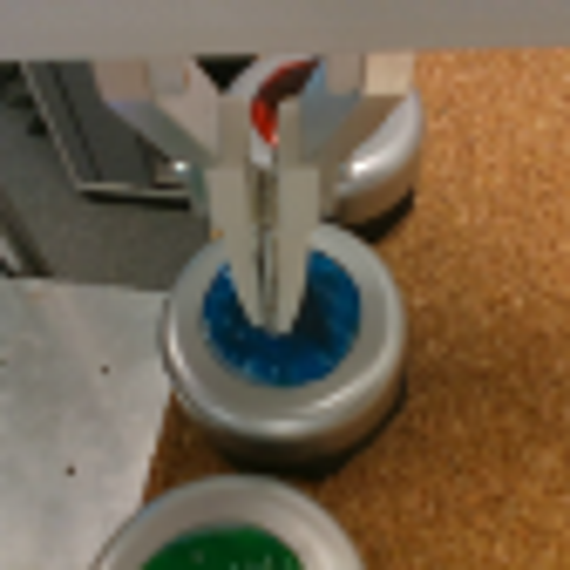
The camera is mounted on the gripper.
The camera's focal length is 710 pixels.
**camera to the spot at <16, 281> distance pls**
76 cm.

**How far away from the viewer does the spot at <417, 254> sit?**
24 cm.

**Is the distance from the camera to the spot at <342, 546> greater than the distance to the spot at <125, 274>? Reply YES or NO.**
NO.

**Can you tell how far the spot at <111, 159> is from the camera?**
164 cm.

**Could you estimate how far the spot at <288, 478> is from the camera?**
20 cm.

